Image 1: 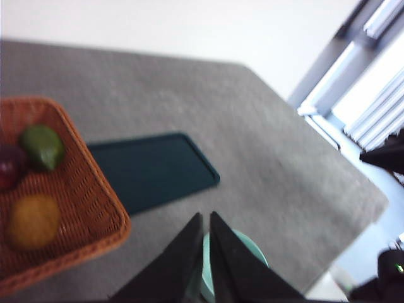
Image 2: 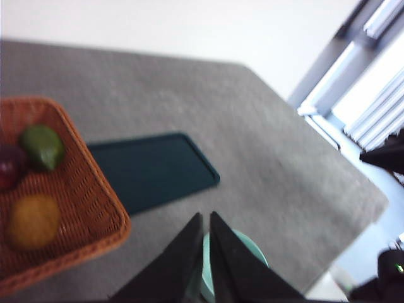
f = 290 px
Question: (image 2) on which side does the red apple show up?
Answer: left

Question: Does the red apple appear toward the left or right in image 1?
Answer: left

